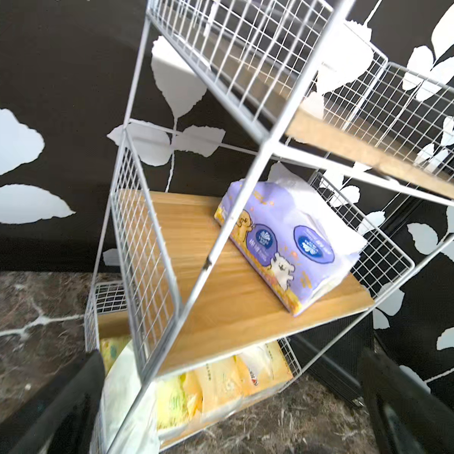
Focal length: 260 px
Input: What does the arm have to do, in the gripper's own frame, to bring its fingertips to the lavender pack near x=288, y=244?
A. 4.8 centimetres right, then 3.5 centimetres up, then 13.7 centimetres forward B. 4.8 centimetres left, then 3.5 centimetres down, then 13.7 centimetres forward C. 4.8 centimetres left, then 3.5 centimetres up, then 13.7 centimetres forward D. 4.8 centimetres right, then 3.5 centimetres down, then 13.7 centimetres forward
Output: D
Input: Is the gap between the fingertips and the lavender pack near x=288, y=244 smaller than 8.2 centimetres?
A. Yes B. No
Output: B
